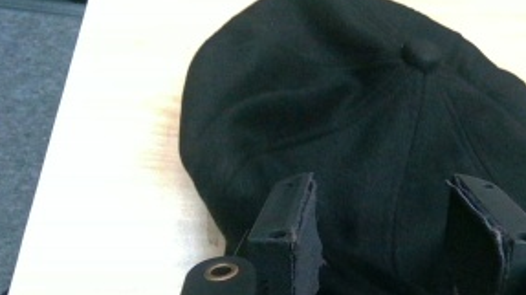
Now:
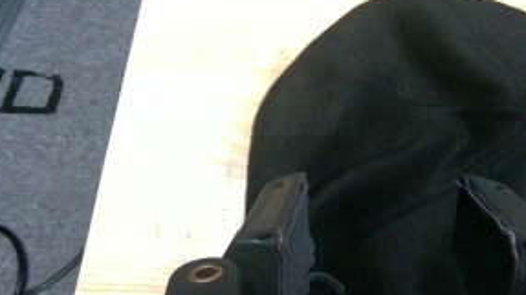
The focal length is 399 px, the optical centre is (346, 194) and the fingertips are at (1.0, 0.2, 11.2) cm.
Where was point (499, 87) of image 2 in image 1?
[379, 46]
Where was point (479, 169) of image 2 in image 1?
[368, 108]
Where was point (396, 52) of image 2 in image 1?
[304, 27]
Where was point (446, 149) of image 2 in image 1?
[343, 95]
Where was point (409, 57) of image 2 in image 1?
[314, 30]
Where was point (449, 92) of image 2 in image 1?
[345, 55]
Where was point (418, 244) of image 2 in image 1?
[325, 165]
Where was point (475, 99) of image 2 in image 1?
[365, 59]
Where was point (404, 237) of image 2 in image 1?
[312, 158]
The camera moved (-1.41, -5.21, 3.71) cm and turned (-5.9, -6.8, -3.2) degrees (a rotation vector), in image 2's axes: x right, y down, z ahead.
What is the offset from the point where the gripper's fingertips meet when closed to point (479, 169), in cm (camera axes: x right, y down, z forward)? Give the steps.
Match in image 1: (368, 108)
Lens distortion: small
Corrected for the turn = (368, 108) rotated by (5.9, 6.8, 3.2) degrees = (424, 65)
Disparity in y = 65 − 169 = -104 px
Pixels from centre = 65 − 194 = -129 px
Depth = (focal length × move down − pixels from centre × move ahead) / disparity = (399 × (-5.21) − (-129) × 3.71) / (-104) = (-2078.79 − (-478.59)) / (-104) = -1600.2 / (-104) = 15.4 cm
Right of the camera = (x − centre x) × depth / focal length = (479 − 346) × 15.4 / 399 = 5.1 cm
Down from the camera = (y − centre y) × depth / focal length = (169 − 194) × 15.4 / 399 = -1.0 cm
Offset = (right, down, depth) − fingertips = (5.1, -1.0, 15.4) − (1.0, 0.2, 11.2) = (4.1, -1.2, 4.2) cm
Would closing now pinch that exact spot? no
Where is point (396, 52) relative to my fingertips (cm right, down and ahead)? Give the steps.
Match in image 1: (304, 27)
Lens distortion: small
Corrected for the turn = (304, 27) rotated by (5.9, 6.8, 3.2) degrees = (362, -24)
Disparity in y = -24 − 52 = -76 px
Pixels from centre = -24 − 194 = -218 px
Depth = (focal length × move down − pixels from centre × move ahead) / disparity = (399 × (-5.21) − (-218) × 3.71) / (-76) = (-2078.79 − (-808.78)) / (-76) = -1270.01 / (-76) = 16.7 cm
Right of the camera = (x − centre x) × depth / focal length = (396 − 346) × 16.7 / 399 = 2.1 cm
Down from the camera = (y − centre y) × depth / focal length = (52 − 194) × 16.7 / 399 = -5.9 cm
Offset = (right, down, depth) − fingertips = (2.1, -5.9, 16.7) − (1.0, 0.2, 11.2) = (1.1, -6.1, 5.5) cm
Would closing now pinch that exact spot? no
